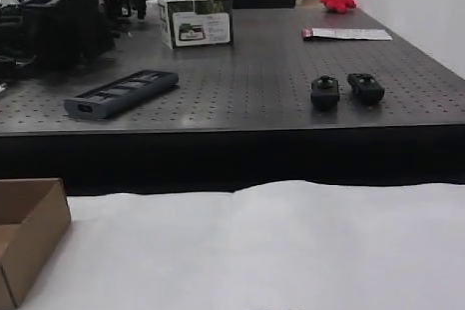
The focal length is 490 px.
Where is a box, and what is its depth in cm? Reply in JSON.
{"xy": [195, 20], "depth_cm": 104.6}
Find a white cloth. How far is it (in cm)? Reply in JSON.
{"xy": [447, 295], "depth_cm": 39.0}
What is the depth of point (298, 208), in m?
0.51
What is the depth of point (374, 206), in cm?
50.7
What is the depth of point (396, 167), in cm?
64.8
